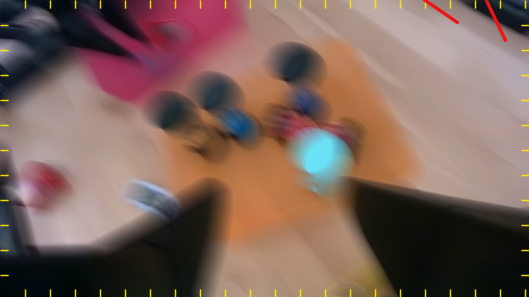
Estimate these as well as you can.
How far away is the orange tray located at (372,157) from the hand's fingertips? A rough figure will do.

25 cm.

